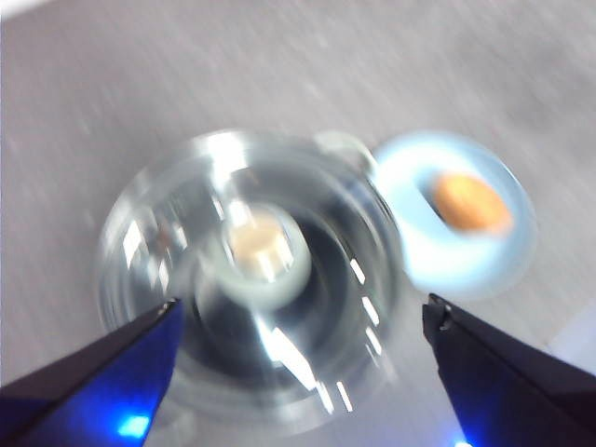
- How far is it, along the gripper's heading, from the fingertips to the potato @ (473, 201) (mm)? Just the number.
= 328
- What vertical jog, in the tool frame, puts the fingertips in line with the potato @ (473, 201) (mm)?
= 68 down
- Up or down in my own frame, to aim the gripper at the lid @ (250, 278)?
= down
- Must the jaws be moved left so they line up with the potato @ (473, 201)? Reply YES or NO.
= NO
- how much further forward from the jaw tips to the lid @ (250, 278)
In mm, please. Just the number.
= 149
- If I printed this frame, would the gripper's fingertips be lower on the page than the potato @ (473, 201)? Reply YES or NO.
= YES
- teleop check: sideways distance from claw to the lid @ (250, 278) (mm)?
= 38 to the left
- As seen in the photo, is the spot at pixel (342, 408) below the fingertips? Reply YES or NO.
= YES
